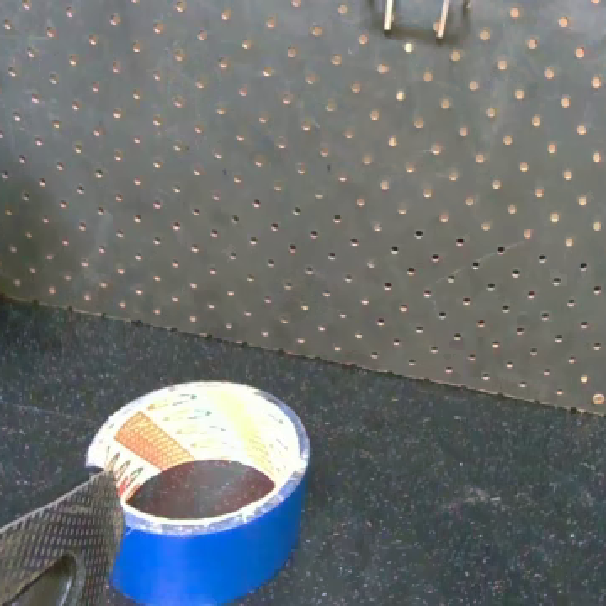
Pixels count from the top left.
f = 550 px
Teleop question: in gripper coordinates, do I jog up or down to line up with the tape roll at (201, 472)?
You'd move down.
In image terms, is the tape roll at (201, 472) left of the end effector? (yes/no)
yes
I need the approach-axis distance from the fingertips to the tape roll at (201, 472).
Around 5.4 in forward.
